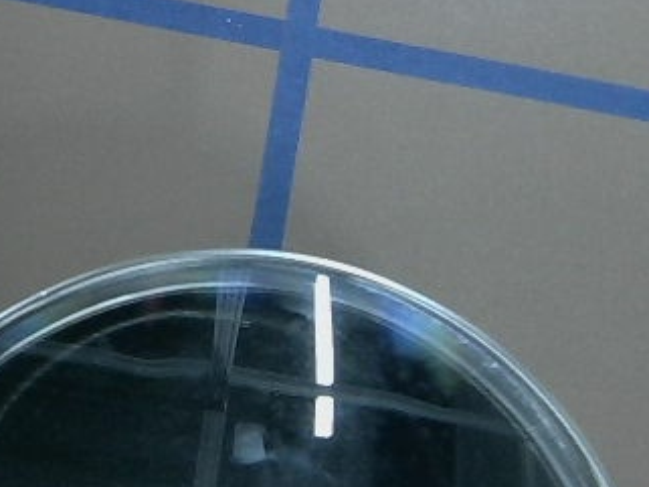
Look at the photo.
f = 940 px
* **sensor-to-pixel 156,112 distance:** 28 cm
* **sensor-to-pixel 300,300 distance:** 23 cm
* **sensor-to-pixel 601,174 distance:** 31 cm
* **sensor-to-pixel 176,231 distance:** 28 cm
* **sensor-to-pixel 544,235 distance:** 31 cm
* **sensor-to-pixel 433,114 distance:** 30 cm
* **pixel 417,33 depth from viewpoint:** 30 cm
* **pixel 300,300 / pixel 433,114 distance:** 10 cm
